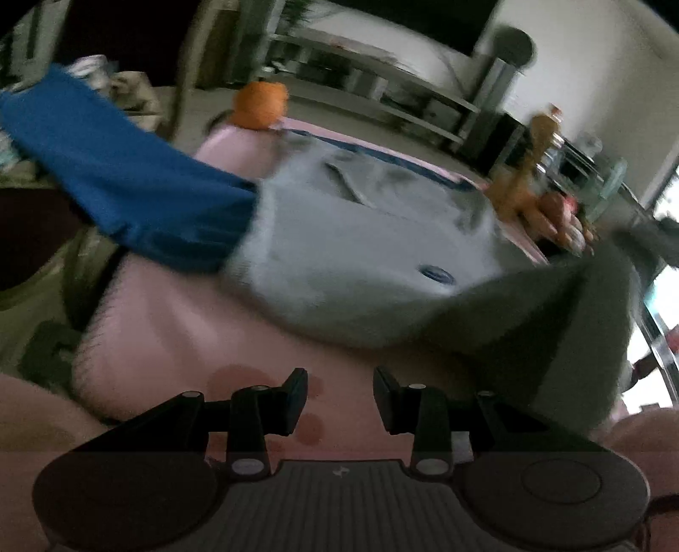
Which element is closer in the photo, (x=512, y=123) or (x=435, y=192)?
(x=435, y=192)

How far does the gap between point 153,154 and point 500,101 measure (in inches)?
101.61

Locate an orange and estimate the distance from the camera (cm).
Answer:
(260, 104), 45.6 cm

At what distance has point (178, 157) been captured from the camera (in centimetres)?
28.3

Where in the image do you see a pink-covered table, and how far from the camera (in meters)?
[169,339], 0.206 meters

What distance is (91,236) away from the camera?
0.736 feet

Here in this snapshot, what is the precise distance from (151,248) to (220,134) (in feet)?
0.998

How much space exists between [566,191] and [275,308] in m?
2.242

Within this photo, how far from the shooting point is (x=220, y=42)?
1.473 meters

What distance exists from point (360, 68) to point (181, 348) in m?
2.375

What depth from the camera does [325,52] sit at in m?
1.770

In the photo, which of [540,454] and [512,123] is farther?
[512,123]

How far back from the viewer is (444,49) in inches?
69.30

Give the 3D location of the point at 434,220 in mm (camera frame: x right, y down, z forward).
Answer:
(143, -124, 471)

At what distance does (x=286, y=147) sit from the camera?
1.495 ft

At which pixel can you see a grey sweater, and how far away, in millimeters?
(364, 254), 350 millimeters

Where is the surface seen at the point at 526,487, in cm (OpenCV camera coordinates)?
(3.7, 3.8, 4.7)

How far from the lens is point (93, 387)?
6.31 inches

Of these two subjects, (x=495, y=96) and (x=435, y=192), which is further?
(x=495, y=96)

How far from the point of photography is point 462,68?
73.43 inches
